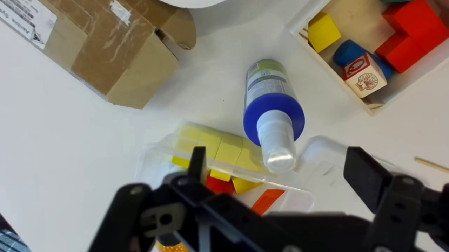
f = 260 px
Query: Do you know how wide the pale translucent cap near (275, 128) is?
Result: That'd be about 0.024 metres.
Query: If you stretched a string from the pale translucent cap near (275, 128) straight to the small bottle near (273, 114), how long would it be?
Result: They're about 0.016 metres apart.
